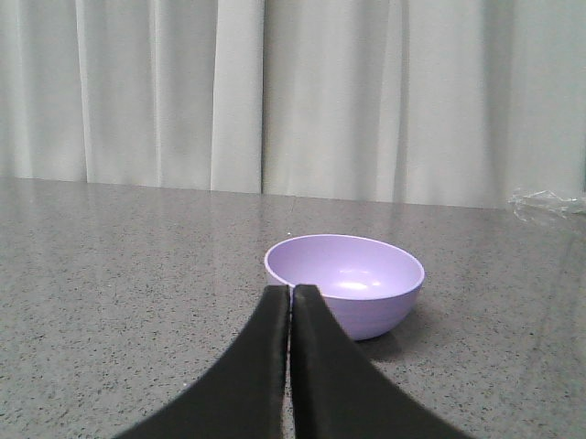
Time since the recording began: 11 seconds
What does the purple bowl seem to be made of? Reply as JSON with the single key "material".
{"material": "plastic"}
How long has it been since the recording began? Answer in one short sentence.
It has been 11 seconds since the recording began.
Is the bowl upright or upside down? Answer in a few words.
It is upright
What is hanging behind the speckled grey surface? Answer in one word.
Curtain
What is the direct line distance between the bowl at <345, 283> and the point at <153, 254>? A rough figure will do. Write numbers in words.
two hundred thirty-seven millimetres
